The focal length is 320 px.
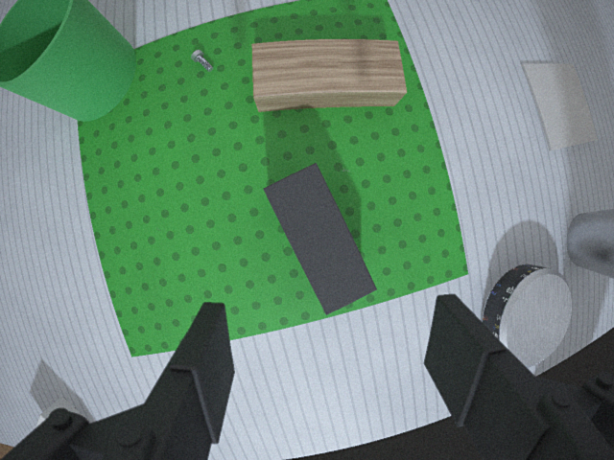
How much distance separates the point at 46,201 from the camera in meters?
0.22

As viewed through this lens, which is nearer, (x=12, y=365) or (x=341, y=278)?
(x=341, y=278)

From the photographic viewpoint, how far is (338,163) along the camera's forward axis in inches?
8.75

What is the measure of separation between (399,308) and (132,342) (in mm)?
214

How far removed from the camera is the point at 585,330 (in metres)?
0.24

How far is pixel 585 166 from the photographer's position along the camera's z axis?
23.2 centimetres

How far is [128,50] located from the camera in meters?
0.20

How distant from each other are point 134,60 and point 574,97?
41.3 centimetres

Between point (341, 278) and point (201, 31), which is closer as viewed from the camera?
point (341, 278)

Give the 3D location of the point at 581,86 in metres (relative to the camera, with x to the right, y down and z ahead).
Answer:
(0.296, -0.155, 0.229)

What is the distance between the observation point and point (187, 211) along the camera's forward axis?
0.22m

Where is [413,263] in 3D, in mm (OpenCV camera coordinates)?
(79, 25, 227)

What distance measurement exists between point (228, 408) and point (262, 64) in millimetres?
260

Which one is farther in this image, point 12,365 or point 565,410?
point 12,365

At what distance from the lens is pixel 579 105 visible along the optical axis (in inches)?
8.89

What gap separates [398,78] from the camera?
7.48 inches

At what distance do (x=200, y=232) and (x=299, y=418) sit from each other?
6.66 inches

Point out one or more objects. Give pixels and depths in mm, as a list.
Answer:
- bolt (201, 59): 209 mm
- can (529, 311): 199 mm
- tile (560, 103): 225 mm
- box (320, 239): 177 mm
- block (327, 74): 188 mm
- mug (71, 61): 141 mm
